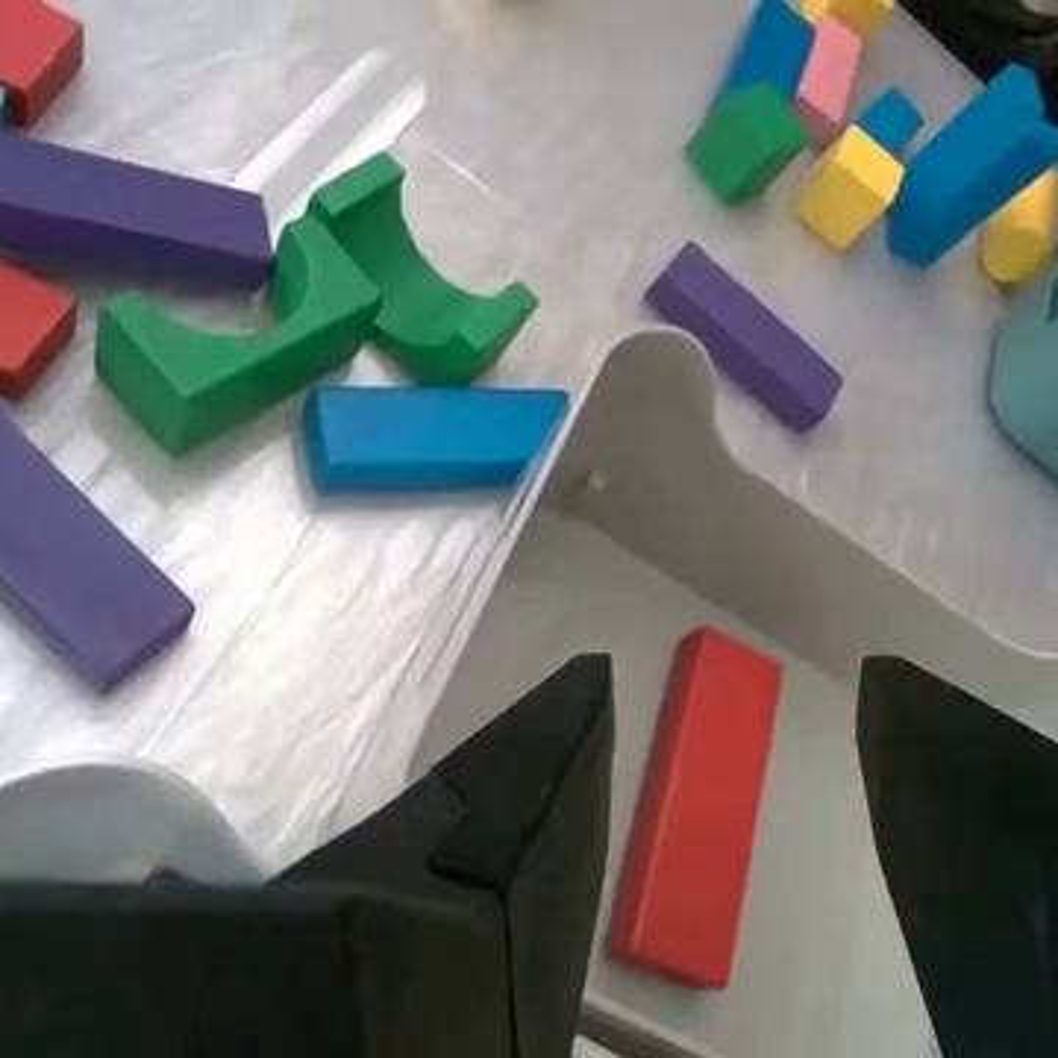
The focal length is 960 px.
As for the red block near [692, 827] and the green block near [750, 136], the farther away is the green block.
